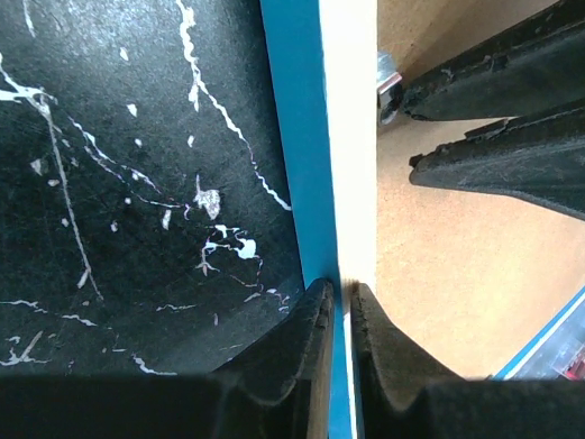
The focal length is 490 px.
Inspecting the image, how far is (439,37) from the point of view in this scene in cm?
12.6

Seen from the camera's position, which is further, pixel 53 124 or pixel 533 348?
pixel 533 348

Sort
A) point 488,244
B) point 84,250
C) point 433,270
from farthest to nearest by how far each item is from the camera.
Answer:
point 488,244 > point 433,270 > point 84,250

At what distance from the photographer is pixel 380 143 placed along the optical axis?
135mm

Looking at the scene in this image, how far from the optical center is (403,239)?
17.1 cm

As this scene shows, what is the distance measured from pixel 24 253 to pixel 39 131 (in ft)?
0.081

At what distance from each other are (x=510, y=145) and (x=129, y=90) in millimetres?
79

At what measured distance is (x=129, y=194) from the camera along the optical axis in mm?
106

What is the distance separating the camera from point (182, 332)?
0.138m

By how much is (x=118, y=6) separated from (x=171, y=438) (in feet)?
0.254

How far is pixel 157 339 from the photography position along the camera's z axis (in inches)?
5.24

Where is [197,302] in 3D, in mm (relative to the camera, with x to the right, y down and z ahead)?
(-25, 23, 135)

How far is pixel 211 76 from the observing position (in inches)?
4.07

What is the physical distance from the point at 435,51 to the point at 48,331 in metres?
0.117

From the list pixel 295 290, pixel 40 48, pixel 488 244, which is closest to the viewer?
pixel 40 48

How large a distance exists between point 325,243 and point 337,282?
0.015 m

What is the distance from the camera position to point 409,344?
0.299ft

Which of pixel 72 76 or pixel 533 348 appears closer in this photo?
pixel 72 76

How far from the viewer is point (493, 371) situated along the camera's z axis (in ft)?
1.155

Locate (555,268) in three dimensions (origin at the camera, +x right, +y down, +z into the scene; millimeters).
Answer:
(181, 34, 316)

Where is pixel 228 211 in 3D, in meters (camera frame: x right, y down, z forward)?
(-0.016, -0.002, 0.125)

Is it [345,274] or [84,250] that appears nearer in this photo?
[84,250]

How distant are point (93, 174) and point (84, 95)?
16 millimetres
